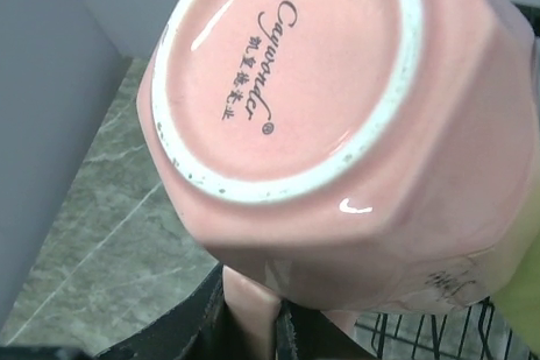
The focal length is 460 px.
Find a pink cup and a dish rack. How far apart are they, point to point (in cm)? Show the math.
Pink cup: pixel (339, 114), depth ~ 7.4 cm
Dish rack: pixel (476, 336), depth ~ 39.6 cm
Difference across the image ~ 20.3 cm
Depth difference = 39.6 - 7.4 = 32.2 cm
Straight-line distance = sqrt(difference across the image**2 + depth difference**2) = sqrt(20.3**2 + 32.2**2) = 38.1 cm
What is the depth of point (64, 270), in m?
0.475
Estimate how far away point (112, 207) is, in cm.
48.7
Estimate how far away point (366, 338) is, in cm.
40.7
